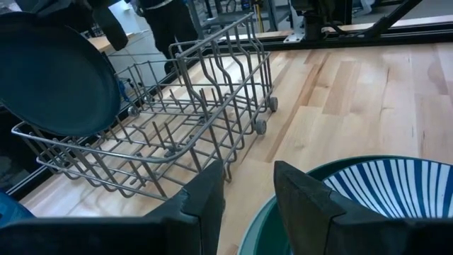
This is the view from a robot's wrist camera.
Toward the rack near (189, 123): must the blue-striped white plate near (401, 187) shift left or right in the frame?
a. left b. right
a. left
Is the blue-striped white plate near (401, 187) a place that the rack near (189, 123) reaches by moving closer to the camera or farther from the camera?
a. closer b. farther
a. closer
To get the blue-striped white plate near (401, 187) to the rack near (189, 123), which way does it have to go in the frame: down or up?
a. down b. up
b. up
